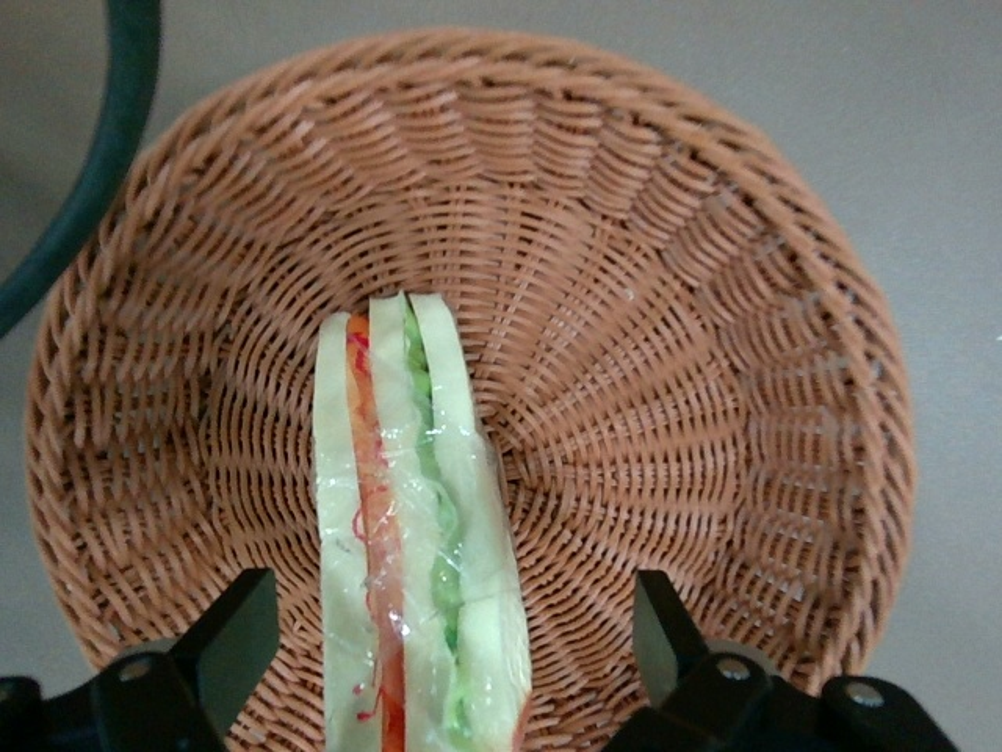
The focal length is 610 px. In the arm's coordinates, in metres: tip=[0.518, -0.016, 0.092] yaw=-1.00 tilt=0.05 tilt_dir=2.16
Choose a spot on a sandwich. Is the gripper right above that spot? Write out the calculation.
Sandwich: pixel (412, 533)
Going straight down, the gripper lands at: (460, 578)
Offset right in the image ≈ -0.013 m
Offset up in the image ≈ 0.011 m
Image right, in the arm's axes = (cos(yaw), sin(yaw)) = (cos(-1.00), sin(-1.00)) = (0.540, -0.841)
Image up, in the arm's axes = (-sin(yaw), cos(yaw)) = (0.841, 0.540)
Move = offset right * image right + offset up * image up = -0.013 * (0.540, -0.841) + 0.011 * (0.841, 0.540) = (0.002, 0.017) m
New position = tip + move = (0.518, -0.016) + (0.002, 0.017) = (0.520, 0.001) m
Distance to move = sqrt(0.002^2 + 0.017^2) = 0.017 m
Lined up (within 0.02 m)? 0.017 < 0.02, so yes
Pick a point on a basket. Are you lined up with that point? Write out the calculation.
Basket: pixel (705, 343)
Going straight down, the gripper lands at: (460, 578)
Offset right in the image ≈ 0.084 m
Offset up in the image ≈ 0.055 m
Image right, in the arm's axes = (cos(yaw), sin(yaw)) = (cos(-1.00), sin(-1.00)) = (0.540, -0.841)
Image up, in the arm's axes = (-sin(yaw), cos(yaw)) = (0.841, 0.540)
Move = offset right * image right + offset up * image up = 0.084 * (0.540, -0.841) + 0.055 * (0.841, 0.540) = (0.092, -0.041) m
New position = tip + move = (0.518, -0.016) + (0.092, -0.041) = (0.610, -0.057) m
Distance to move = sqrt(0.092^2 + (-0.041)^2) = 0.101 m
Lined up (within 0.02 m)? 0.101 >= 0.02, so no
